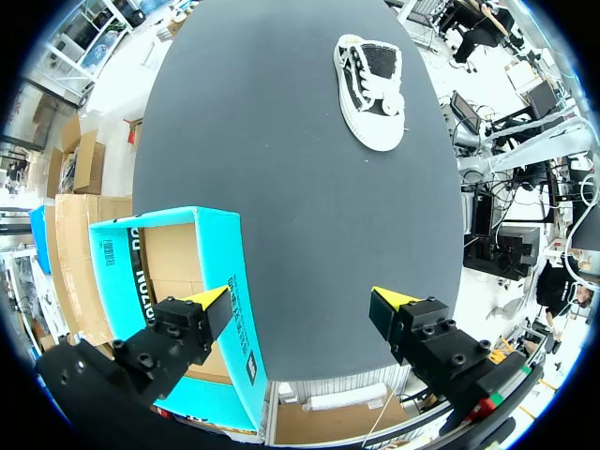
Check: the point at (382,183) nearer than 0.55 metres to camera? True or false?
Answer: true
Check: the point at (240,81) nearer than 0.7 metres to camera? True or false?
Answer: true
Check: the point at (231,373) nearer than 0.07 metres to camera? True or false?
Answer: false
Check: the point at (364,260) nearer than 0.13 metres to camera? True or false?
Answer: false
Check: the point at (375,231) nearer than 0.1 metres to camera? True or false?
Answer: false
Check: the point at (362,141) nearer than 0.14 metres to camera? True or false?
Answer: false
